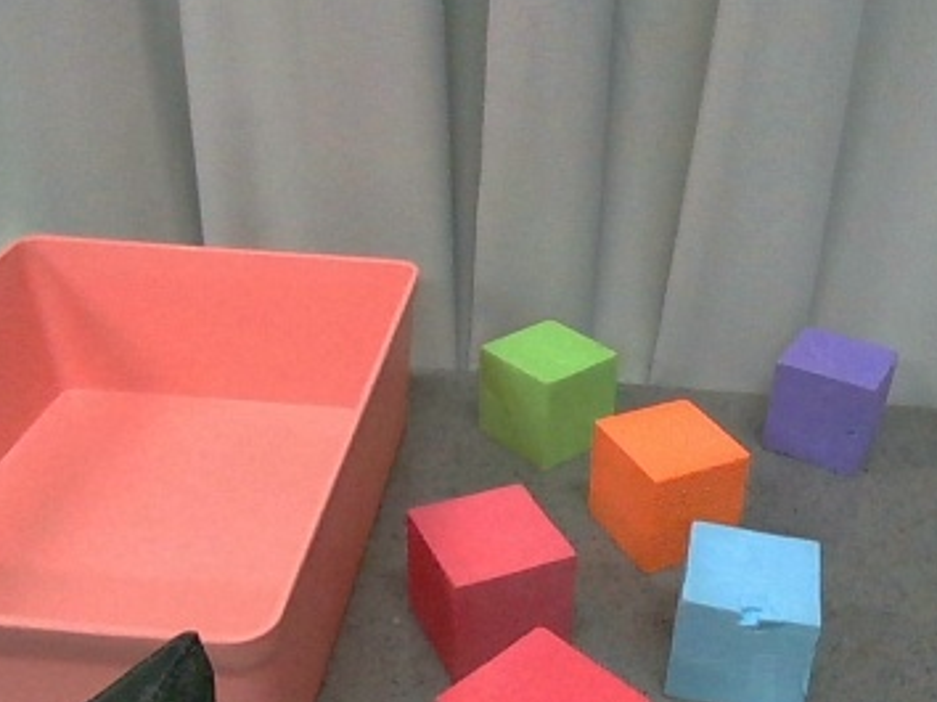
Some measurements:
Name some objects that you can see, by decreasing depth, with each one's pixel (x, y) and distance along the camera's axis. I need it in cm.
- purple cube: [829, 393], 62.9 cm
- green cube: [543, 388], 60.3 cm
- orange cube: [660, 470], 53.0 cm
- red cube: [490, 568], 46.1 cm

